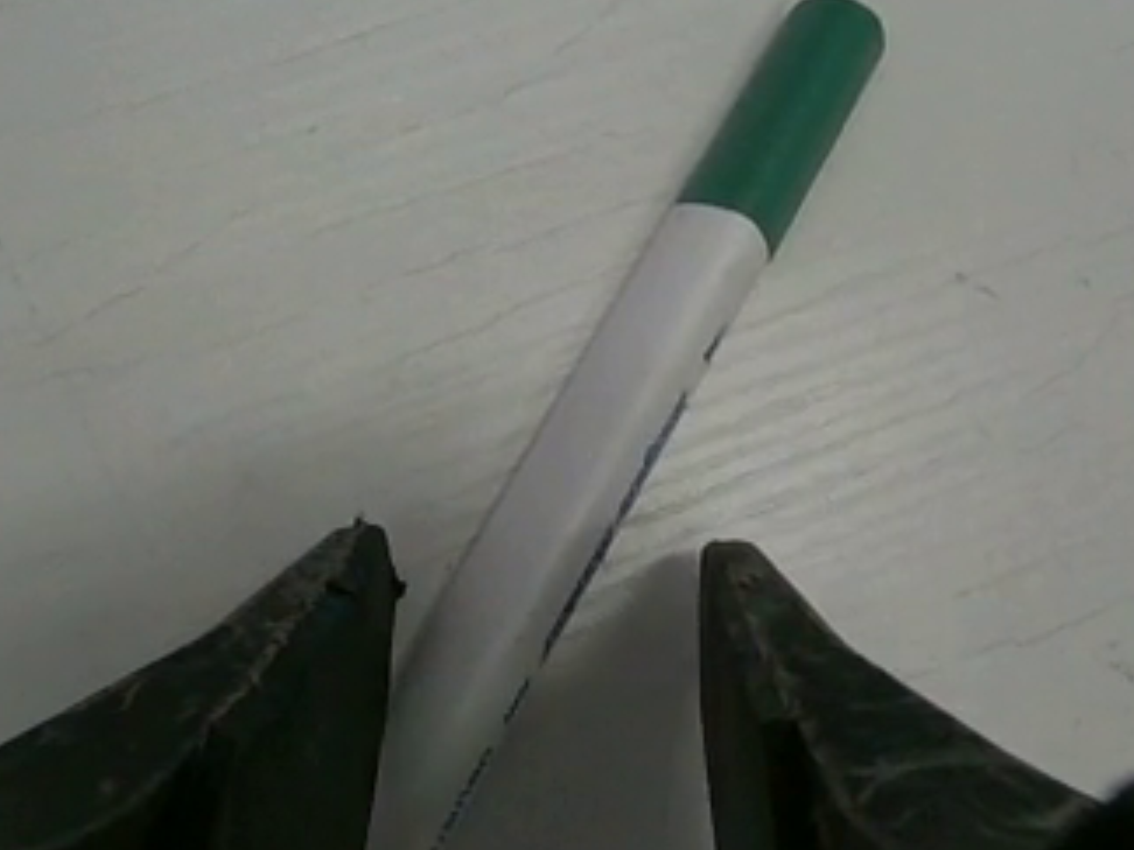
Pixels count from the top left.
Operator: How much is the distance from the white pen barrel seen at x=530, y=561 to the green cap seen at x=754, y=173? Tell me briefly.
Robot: The white pen barrel seen at x=530, y=561 and the green cap seen at x=754, y=173 are 5cm apart.
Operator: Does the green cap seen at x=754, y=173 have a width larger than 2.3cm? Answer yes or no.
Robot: No.
